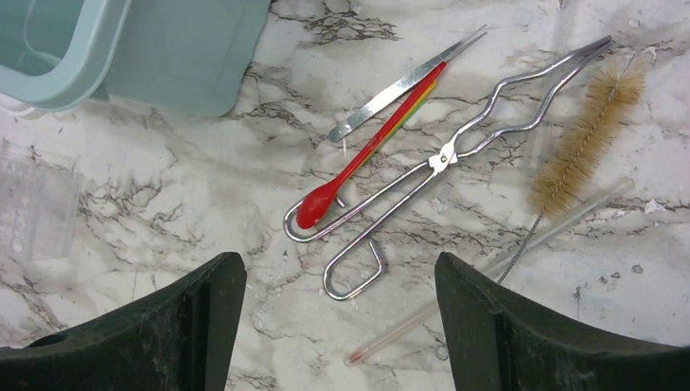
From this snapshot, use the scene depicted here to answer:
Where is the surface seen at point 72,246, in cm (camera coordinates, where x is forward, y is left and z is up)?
(35.8, 23.8, -4.5)

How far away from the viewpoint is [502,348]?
0.080 m

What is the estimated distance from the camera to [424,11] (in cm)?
27.7

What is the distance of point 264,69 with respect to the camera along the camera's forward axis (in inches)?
12.20

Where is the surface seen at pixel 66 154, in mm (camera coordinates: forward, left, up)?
(364, 245, 36)

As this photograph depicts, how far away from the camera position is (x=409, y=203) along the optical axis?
0.901 ft

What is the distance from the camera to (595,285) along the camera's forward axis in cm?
24.0

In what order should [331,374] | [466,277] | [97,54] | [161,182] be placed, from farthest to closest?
[161,182]
[331,374]
[97,54]
[466,277]

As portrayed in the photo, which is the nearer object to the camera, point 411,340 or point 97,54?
point 97,54

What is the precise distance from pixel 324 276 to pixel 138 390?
0.212 meters

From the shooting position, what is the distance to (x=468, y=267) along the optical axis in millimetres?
120

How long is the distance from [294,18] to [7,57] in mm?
174

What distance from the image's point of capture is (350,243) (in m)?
0.279

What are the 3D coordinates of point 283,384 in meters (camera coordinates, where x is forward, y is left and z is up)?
(0.296, 0.045, -0.139)

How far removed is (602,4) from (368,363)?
10.66 inches

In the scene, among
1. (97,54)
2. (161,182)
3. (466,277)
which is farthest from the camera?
(161,182)

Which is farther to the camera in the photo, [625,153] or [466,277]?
[625,153]

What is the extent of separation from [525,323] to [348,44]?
0.251 m

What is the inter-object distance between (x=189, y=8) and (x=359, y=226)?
0.539 feet

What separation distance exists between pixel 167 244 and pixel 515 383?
0.310 m

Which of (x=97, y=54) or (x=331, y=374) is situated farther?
(x=331, y=374)

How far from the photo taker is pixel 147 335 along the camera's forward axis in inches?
3.16

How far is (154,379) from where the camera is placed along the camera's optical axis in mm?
83
